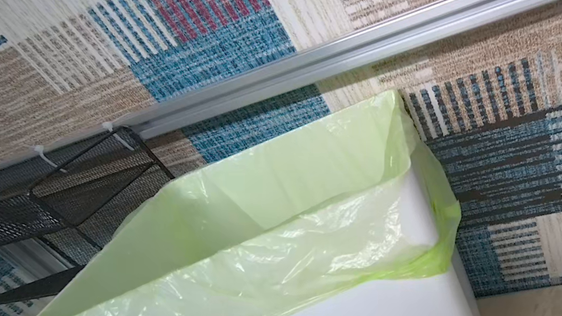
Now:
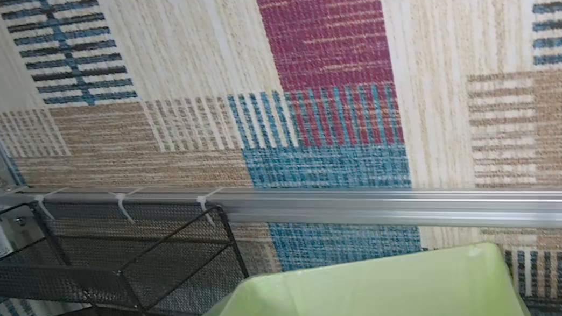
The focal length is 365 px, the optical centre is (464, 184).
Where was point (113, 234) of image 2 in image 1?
[55, 190]
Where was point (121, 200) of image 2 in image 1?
[41, 151]
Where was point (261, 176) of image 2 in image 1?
[160, 90]
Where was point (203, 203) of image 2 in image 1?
[110, 127]
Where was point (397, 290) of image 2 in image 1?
[316, 159]
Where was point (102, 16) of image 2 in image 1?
out of view
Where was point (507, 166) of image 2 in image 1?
out of view
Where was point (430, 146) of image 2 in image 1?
[296, 0]
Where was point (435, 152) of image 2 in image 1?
[303, 5]
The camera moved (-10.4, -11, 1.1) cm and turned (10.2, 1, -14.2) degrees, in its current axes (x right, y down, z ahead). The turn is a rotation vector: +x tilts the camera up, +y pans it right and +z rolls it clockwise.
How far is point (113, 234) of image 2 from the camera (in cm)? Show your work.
Same point in image 1: (55, 190)
Lens distortion: small
Without the rotation = (55, 190) rotated by (-10.2, -1, 14.2) degrees = (46, 152)
Parallax in y = 152 - 234 = -82 px
Pixels from centre = 152 - 184 = -32 px
Depth = (focal length × move down - pixels from centre × move ahead) / parallax = (365 × (-11) - (-32) × 1.1) / (-82) = (-4015 - (-35.2)) / (-82) = -3979.8 / (-82) = 48.5 cm
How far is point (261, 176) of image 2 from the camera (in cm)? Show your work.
Same point in image 1: (160, 90)
Lens distortion: small, but non-square pixels can throw off triangulation
Estimated depth ≈ 45.6 cm
